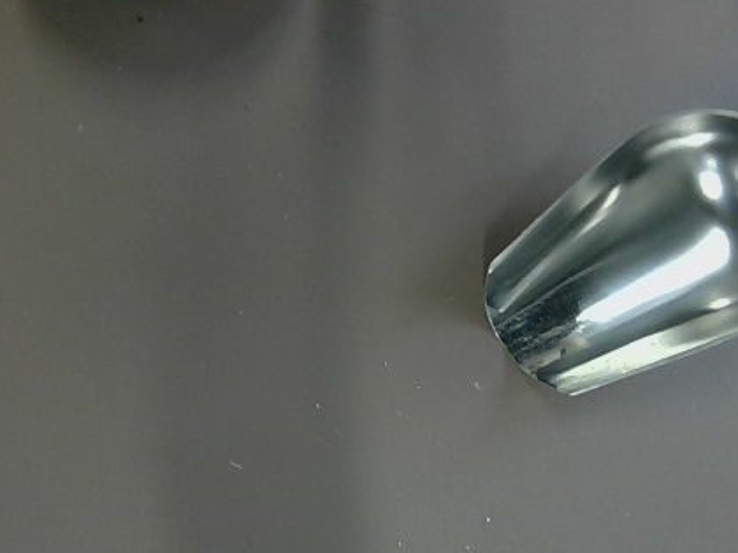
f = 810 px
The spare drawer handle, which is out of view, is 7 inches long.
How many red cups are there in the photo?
There are no red cups in the photo.
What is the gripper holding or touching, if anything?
No gripper fingers can be seen, so the photo doesn't show whether it is holding or touching anything.
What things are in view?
A shiny metal piece shaped like a scoop and a plain grey surface with small specks on it are in view.
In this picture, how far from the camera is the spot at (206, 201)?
38.9 cm
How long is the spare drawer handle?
7 inches
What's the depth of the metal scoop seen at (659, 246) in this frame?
34.4 cm
